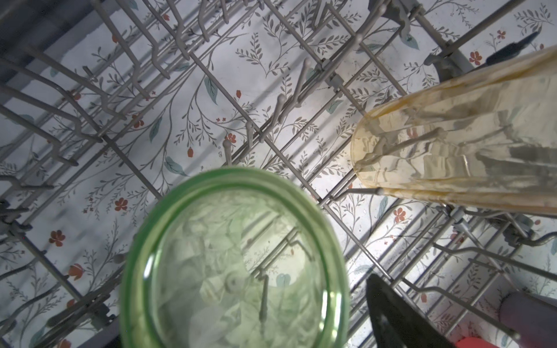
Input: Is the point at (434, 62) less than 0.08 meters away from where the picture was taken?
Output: no
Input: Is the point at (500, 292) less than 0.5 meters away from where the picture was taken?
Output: yes
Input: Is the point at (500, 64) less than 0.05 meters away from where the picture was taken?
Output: no
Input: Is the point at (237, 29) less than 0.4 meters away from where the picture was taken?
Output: yes
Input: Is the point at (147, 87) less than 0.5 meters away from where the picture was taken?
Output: yes
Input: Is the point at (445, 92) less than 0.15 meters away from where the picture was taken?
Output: yes
